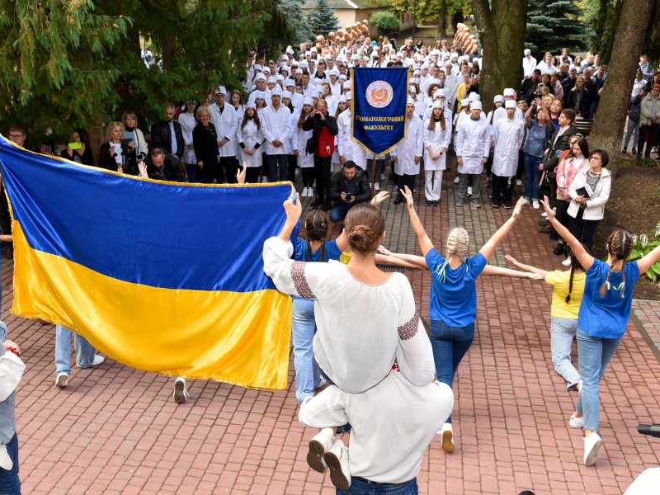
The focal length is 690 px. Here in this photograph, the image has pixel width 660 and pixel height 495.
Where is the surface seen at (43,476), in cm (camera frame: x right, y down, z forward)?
(-210, 168, 496)

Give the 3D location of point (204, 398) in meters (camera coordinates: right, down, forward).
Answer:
(-1.13, 1.36, 6.12)

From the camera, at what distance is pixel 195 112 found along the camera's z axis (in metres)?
12.2

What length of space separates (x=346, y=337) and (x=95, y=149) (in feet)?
25.6

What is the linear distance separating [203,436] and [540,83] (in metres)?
13.9

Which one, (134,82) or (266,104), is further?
(266,104)

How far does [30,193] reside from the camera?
5615 mm

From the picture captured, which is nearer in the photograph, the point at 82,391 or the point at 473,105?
the point at 82,391

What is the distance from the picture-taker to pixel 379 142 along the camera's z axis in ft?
38.1

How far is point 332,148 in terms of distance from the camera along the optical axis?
12270 mm

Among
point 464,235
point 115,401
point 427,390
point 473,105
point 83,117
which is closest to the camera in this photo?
point 427,390

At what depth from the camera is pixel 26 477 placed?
4.95 metres

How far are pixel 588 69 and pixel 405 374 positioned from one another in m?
17.3

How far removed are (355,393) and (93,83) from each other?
6343mm

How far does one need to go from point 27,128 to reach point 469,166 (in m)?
7.42

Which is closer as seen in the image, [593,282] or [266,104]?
[593,282]

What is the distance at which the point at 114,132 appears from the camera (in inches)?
365

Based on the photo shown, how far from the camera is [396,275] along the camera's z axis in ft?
9.70

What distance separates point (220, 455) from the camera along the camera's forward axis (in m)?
5.30

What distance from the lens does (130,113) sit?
9933mm

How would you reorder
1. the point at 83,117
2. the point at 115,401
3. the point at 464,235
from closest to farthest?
the point at 464,235
the point at 115,401
the point at 83,117

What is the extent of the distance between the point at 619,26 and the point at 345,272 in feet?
34.8

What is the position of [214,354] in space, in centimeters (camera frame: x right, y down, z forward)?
(-90, 84, 537)
